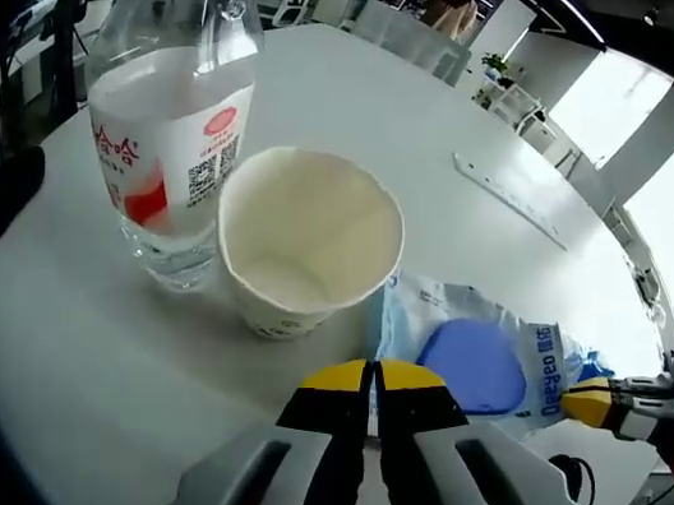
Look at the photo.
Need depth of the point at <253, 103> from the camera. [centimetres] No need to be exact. 25 cm.
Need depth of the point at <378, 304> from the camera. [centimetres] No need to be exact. 17 cm.
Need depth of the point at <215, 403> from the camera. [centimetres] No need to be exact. 11 cm.
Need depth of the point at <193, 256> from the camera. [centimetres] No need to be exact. 11 cm.
